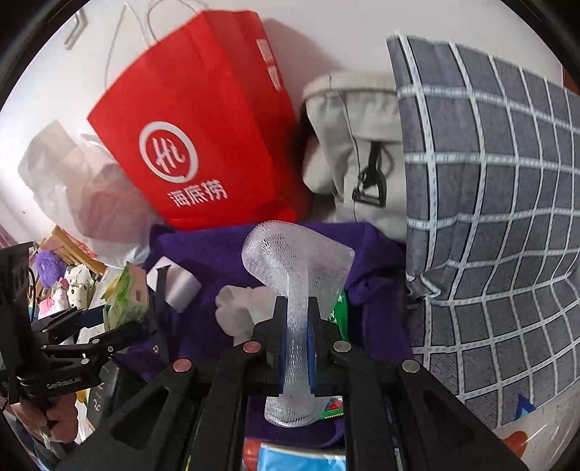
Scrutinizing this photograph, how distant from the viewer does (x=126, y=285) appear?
0.490 ft

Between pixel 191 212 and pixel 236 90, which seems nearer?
pixel 236 90

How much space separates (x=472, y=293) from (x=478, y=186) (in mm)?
103

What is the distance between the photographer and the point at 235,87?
5.76 inches

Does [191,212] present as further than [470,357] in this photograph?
Yes

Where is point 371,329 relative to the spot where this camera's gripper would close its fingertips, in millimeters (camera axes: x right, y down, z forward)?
(60, 30, 33)

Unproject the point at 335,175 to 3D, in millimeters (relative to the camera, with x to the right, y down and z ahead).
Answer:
(41, -72, 215)

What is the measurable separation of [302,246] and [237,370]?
0.098m

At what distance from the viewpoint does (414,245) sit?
140 millimetres

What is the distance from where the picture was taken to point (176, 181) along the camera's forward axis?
0.783 feet

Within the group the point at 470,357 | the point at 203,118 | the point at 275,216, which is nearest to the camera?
the point at 470,357

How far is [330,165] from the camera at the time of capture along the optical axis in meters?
0.209

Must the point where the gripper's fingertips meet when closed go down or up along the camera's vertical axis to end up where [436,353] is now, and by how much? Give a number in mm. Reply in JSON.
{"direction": "down", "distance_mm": 44}

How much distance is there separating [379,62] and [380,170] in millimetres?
152

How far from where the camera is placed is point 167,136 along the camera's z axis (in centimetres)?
18.6

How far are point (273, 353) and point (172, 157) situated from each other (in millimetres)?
232

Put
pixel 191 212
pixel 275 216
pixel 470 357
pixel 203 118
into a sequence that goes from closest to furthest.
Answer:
pixel 470 357 < pixel 203 118 < pixel 275 216 < pixel 191 212

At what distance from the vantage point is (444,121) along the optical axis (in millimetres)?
94

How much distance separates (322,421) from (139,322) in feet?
0.559

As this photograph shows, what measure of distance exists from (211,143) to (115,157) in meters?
0.174

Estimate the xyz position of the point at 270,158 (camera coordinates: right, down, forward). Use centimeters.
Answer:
(-2.4, -8.5, 20.3)

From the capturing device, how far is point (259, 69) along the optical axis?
168mm

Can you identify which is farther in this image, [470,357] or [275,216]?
[275,216]

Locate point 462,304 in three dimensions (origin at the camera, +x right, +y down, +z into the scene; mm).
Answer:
(152, 52, 155)

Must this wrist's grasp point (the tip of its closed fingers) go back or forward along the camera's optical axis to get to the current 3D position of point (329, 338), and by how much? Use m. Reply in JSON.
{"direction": "back", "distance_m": 0.045}

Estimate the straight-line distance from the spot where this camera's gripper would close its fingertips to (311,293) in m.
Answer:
0.014

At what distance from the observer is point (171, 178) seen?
237 millimetres
